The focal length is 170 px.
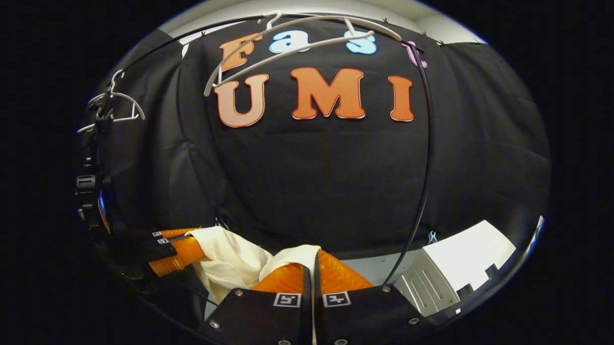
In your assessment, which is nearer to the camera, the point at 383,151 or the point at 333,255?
the point at 383,151

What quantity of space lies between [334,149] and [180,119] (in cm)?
91.0

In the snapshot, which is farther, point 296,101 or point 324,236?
point 324,236

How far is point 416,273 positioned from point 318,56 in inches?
51.22

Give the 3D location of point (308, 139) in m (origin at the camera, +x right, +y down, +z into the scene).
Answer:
(0.009, -0.198, 0.827)

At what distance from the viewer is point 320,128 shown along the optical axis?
809 mm

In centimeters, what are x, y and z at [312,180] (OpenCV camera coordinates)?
(2.9, 4.7, 88.9)

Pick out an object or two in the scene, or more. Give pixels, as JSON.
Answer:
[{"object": "white slatted laundry hamper", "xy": [437, 282]}]

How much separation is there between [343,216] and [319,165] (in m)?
0.39

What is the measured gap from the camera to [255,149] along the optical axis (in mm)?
849

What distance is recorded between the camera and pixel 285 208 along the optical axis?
948mm

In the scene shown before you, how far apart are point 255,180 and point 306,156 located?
13.13 inches

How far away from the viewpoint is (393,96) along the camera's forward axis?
2.420 feet

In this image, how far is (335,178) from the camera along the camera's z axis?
88.0 centimetres

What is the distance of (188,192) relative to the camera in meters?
0.74

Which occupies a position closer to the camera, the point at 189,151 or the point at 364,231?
the point at 189,151

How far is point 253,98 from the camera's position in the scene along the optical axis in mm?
754

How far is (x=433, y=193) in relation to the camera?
902 millimetres
